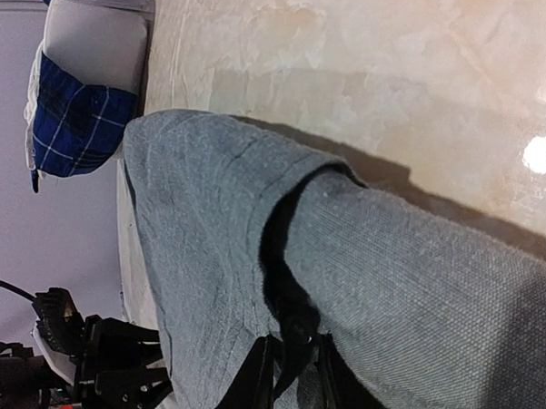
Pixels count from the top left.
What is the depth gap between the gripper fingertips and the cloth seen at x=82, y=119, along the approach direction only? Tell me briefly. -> 25.9 centimeters forward.
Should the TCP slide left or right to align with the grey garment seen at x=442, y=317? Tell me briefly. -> Right for the grey garment.
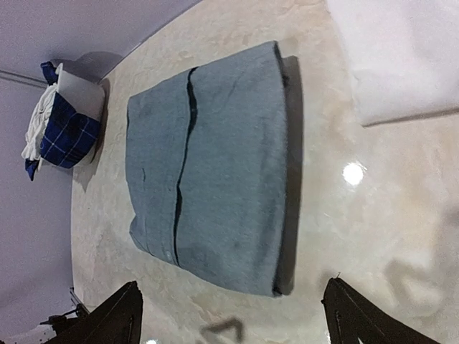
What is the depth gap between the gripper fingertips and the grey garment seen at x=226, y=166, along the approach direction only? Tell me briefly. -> 14.9 centimeters forward.
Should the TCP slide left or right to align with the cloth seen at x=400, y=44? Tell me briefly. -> Right for the cloth seen at x=400, y=44.
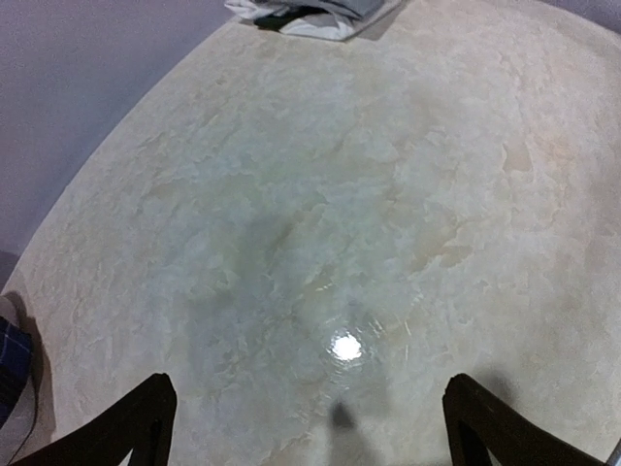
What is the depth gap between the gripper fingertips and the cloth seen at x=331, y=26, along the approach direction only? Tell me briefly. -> 38.5 centimeters forward.
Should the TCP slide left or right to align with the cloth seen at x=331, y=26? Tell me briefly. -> Right for the cloth seen at x=331, y=26.
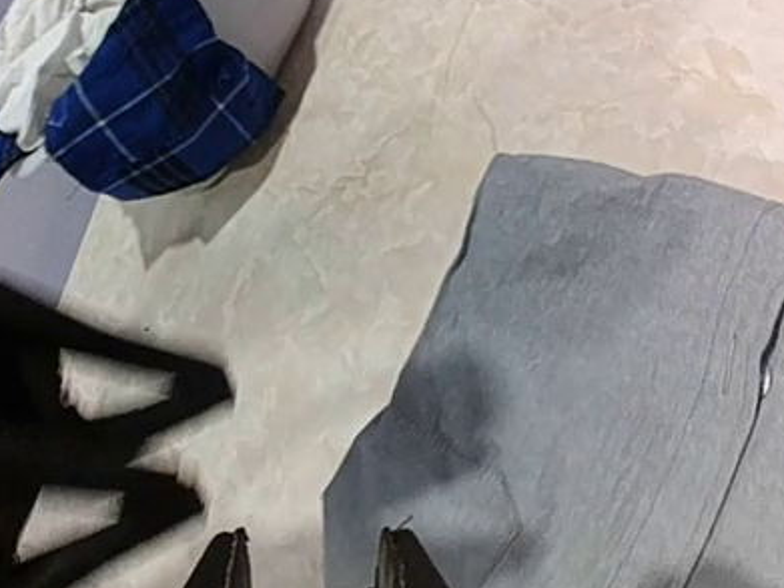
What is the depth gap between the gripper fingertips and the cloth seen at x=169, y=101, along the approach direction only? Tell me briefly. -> 35.1 centimeters forward.
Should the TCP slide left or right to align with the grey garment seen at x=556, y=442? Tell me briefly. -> Right for the grey garment seen at x=556, y=442.
